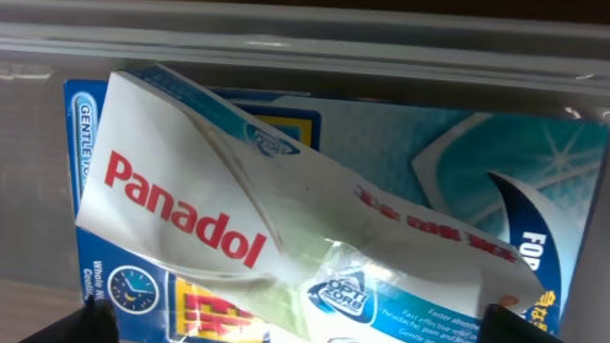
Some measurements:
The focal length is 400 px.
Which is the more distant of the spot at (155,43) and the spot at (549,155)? the spot at (155,43)
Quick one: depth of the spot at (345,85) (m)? 0.151 metres
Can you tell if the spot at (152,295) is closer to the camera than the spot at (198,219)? no
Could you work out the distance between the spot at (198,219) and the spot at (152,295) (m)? 0.063 metres
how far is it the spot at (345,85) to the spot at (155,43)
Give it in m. 0.077 metres
